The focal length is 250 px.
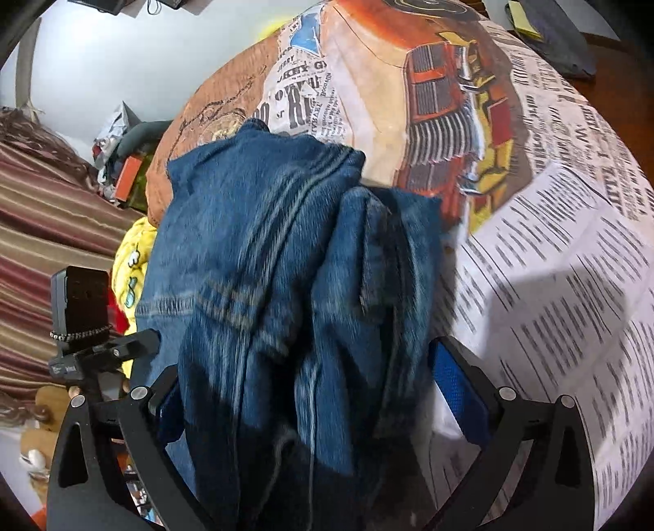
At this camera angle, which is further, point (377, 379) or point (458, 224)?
point (458, 224)

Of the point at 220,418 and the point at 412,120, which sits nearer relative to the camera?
the point at 220,418

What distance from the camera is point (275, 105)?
23.9 cm

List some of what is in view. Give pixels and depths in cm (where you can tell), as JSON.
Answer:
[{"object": "jeans", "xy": [278, 253], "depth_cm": 8.2}, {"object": "yellow garment", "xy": [135, 253], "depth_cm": 47.8}, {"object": "bed cover", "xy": [552, 245]}, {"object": "striped blanket", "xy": [53, 229]}]

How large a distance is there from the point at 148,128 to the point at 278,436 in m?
1.68

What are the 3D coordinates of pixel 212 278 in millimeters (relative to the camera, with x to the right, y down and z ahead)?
(-36, 2, 80)

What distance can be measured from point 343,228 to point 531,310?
0.277 ft

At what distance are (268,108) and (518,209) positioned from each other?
0.27 metres

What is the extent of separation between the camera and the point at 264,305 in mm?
79

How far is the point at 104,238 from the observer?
1.32 meters

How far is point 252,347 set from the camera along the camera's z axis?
0.246 ft

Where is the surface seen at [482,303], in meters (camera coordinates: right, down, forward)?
(0.071, 0.014, 0.092)

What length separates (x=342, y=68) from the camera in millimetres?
210

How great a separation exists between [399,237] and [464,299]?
0.137 feet

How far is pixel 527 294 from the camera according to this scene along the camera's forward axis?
0.259 ft

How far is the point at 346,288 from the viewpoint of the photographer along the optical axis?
0.258 ft

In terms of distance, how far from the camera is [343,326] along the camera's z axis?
0.257ft
